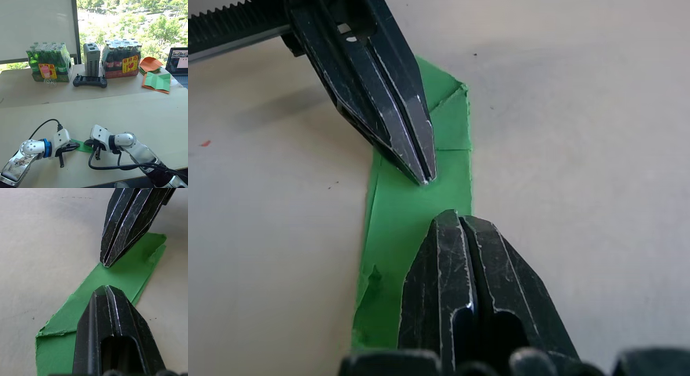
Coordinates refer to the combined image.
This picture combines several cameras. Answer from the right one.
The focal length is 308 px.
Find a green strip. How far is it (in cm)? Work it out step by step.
Location: (395, 212)
Edges: (366, 200), (471, 211)
Apparent span = √((471 - 366)² + (211 - 200)²) = 106 px
Physical span ≈ 3.9 cm
Distance from the camera = focal length · physical span / apparent span = 308 · 3.9 / 106 = 11.3 cm
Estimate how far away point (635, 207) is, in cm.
10.7
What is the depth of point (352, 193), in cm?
11.7
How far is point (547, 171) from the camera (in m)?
0.116
